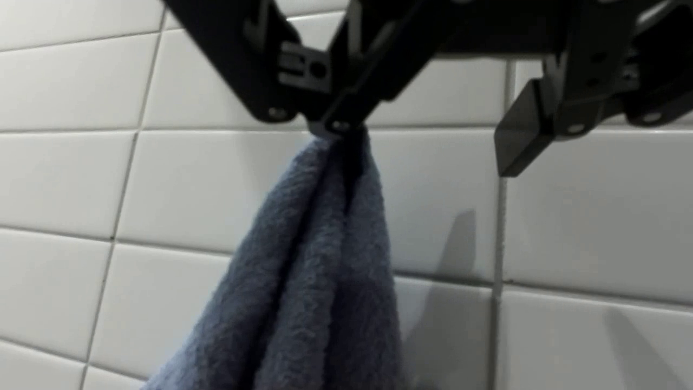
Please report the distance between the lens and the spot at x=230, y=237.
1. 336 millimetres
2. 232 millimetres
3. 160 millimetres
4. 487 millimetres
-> 2.
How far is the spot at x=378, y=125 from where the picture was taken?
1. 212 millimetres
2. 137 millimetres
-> 1.
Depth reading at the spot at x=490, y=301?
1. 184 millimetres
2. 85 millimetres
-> 1.
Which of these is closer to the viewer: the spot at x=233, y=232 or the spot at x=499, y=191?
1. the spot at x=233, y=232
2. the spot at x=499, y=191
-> 2.
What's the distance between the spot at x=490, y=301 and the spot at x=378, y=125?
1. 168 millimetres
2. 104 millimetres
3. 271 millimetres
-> 2.
